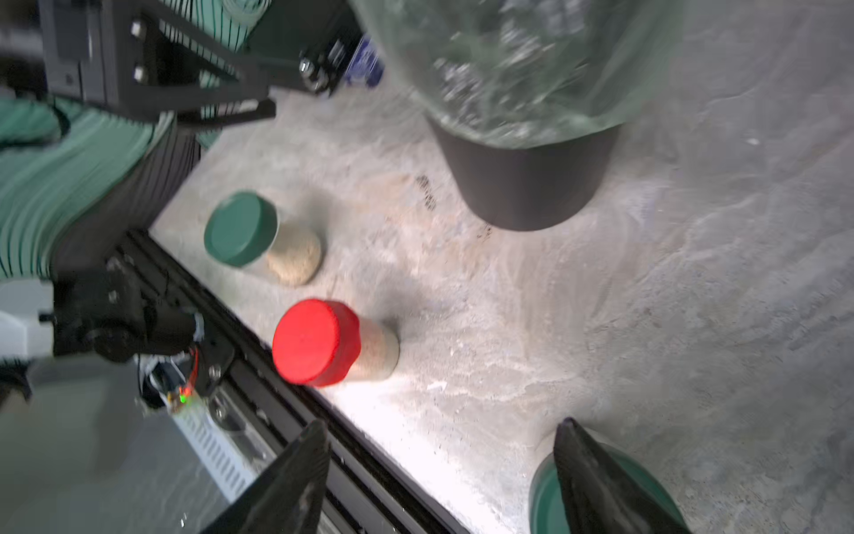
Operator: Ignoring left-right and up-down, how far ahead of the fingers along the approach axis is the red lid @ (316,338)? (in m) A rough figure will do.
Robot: 0.13
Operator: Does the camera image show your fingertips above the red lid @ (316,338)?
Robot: no
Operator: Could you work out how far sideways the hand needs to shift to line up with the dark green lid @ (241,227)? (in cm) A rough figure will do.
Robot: 21 to the left
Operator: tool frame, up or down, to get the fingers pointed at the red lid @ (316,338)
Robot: down
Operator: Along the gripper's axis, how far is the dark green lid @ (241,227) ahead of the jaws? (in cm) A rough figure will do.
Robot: 24
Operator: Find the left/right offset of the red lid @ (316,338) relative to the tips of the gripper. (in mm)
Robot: 100 to the left
